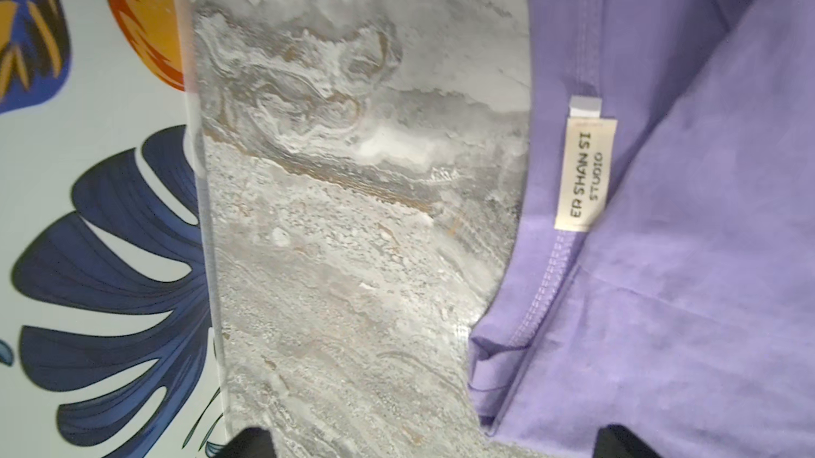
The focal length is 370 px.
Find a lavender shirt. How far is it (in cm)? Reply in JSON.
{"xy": [748, 318], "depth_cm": 13.7}
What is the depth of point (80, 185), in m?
0.20
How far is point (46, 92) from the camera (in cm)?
17.5
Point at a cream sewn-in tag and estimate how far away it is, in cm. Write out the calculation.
Location: (589, 132)
Opposite edges: (562, 171), (609, 177)
Apparent size = sqrt((609 - 562)^2 + (177 - 171)^2) = 47 px
True size ≈ 1.7 cm
Distance = focal length * true size / apparent size = 370 * 1.7 / 47 = 13.4 cm
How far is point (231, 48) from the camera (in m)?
0.17
